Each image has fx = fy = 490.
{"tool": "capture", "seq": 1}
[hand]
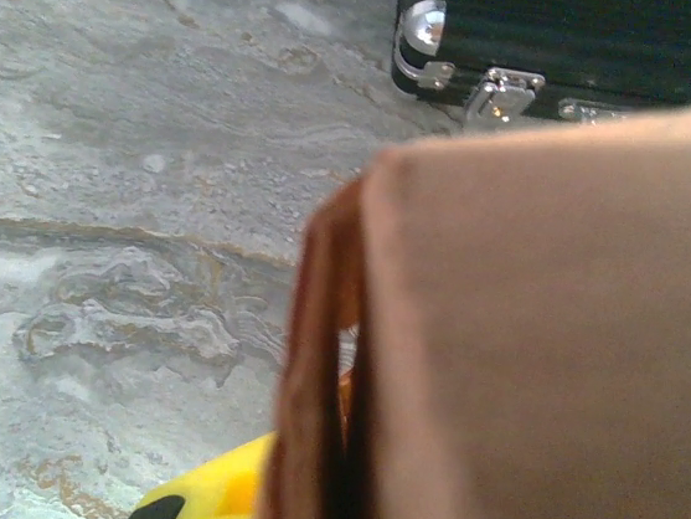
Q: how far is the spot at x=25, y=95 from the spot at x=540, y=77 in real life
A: 254 millimetres
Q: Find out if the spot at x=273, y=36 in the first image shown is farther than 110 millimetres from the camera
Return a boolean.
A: true
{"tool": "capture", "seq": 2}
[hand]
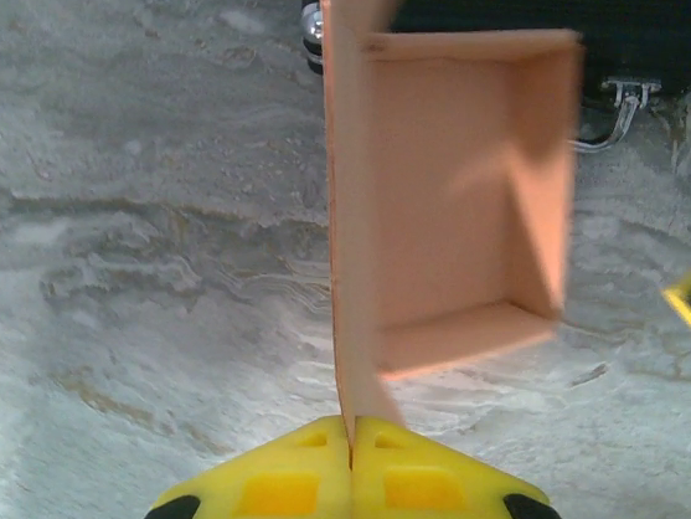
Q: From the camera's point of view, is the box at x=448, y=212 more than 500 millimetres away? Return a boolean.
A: false
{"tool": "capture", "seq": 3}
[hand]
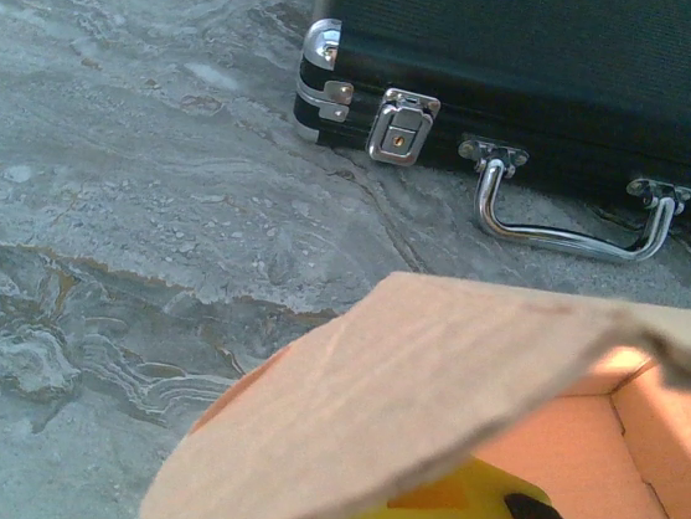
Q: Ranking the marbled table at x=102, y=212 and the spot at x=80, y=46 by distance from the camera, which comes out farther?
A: the spot at x=80, y=46
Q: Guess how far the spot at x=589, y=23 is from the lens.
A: 268 millimetres
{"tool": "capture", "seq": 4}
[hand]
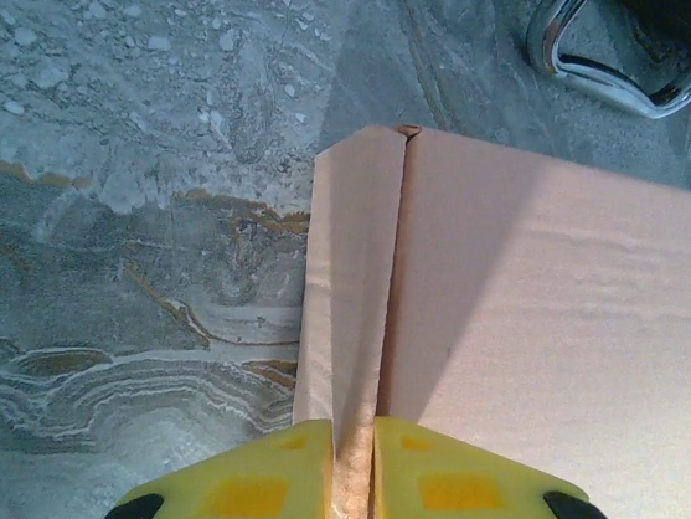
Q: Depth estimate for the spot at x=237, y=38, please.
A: 113 millimetres
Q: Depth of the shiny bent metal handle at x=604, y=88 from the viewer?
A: 186 millimetres
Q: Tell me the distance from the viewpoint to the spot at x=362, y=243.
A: 92 millimetres
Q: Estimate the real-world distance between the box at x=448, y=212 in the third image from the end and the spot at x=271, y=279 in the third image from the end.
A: 117 millimetres
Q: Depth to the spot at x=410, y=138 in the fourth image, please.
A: 93 millimetres
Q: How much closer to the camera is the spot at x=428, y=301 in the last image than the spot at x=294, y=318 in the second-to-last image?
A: 107 millimetres
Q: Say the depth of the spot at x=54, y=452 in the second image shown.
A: 294 millimetres
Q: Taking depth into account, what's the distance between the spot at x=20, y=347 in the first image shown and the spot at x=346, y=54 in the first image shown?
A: 221 millimetres
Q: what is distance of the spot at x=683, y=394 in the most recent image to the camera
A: 139 millimetres
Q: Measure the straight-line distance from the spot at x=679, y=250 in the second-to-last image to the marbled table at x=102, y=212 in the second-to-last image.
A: 305 millimetres
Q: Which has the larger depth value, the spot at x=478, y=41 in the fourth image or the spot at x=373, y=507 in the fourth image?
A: the spot at x=478, y=41 in the fourth image
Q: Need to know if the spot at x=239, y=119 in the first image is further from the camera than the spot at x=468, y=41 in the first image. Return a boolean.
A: true
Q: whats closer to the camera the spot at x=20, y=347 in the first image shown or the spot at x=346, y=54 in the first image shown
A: the spot at x=20, y=347 in the first image shown
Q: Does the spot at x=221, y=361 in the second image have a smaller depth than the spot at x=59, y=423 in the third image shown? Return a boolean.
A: false
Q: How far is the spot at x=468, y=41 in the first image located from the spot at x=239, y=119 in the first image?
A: 120 millimetres
